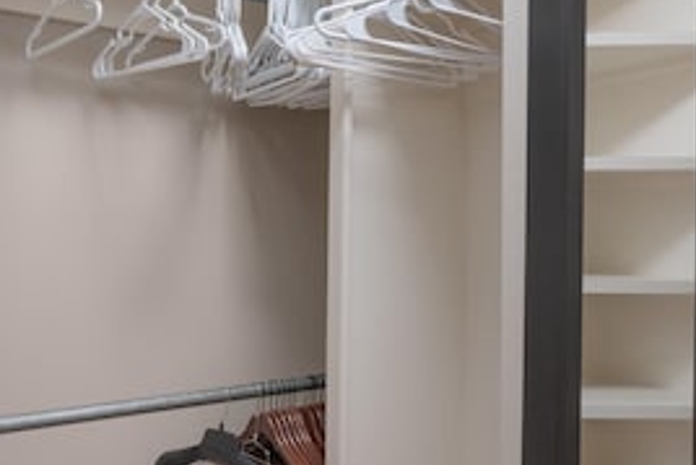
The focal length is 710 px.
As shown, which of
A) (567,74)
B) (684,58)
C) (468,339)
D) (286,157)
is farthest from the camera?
(286,157)

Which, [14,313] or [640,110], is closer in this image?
[640,110]

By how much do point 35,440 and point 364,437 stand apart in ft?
2.63

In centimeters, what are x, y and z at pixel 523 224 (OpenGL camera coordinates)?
(28, 1, -109)

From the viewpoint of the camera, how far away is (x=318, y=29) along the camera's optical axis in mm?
1455

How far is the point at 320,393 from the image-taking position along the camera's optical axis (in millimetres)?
2113

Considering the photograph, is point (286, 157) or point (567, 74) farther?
point (286, 157)

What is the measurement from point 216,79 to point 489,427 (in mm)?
1058

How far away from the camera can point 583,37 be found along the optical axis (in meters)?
1.01

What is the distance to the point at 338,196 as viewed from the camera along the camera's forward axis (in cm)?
161

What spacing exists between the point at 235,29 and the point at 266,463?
1000mm

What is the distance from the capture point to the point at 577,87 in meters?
1.01

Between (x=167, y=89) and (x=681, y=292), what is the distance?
4.71 ft

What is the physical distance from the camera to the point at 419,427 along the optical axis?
67.0 inches

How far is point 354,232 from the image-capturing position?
1608 mm

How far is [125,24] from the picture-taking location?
1.86 meters

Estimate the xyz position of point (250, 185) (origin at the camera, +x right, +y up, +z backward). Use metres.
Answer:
(-0.24, 0.13, -2.14)

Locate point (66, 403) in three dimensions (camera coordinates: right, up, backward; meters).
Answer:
(-0.64, -0.41, -1.94)

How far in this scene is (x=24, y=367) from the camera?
1.91 meters

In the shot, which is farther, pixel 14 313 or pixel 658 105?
pixel 14 313

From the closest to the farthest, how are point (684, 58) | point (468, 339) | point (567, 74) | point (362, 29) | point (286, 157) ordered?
point (567, 74) → point (684, 58) → point (362, 29) → point (468, 339) → point (286, 157)

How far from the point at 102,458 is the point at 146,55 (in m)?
1.03

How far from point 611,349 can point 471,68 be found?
0.72 metres
